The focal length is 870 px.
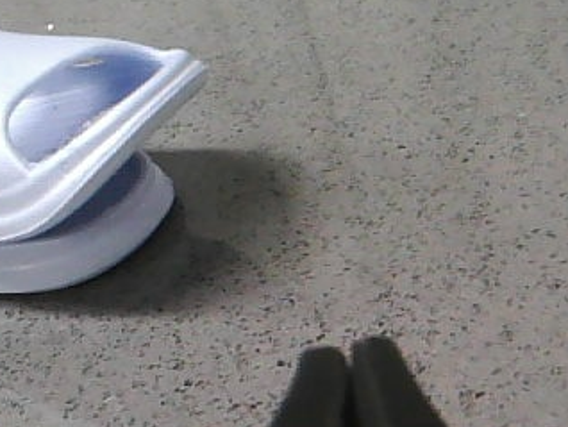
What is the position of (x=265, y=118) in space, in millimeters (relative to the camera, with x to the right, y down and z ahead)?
(-9, -45, 418)

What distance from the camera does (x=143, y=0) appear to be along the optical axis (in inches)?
23.08

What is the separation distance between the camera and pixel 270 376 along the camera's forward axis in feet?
0.940

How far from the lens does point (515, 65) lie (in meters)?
0.389

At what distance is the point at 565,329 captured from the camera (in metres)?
0.264

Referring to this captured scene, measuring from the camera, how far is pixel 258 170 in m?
0.384

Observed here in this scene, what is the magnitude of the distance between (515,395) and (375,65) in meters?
0.217

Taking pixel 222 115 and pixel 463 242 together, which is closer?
pixel 463 242

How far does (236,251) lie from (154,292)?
0.034 meters

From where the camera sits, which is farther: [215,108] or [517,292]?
[215,108]

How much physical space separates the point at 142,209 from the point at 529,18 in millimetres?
212

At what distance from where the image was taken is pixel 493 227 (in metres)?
0.309

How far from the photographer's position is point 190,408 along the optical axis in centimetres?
28.7

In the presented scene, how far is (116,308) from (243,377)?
0.236ft

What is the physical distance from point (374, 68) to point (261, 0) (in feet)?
0.437

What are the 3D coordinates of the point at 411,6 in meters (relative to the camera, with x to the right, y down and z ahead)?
(0.069, -0.112, 0.466)

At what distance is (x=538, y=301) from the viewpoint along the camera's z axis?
27.6cm

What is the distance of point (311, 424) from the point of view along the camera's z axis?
0.092m

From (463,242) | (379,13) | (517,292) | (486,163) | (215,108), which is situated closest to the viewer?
(517,292)

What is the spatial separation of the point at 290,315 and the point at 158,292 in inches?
2.34

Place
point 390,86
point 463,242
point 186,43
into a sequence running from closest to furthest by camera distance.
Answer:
point 463,242 → point 390,86 → point 186,43

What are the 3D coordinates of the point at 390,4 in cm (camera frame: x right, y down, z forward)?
(5.9, -11.6, 47.6)

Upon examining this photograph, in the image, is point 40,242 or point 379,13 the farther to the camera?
point 379,13
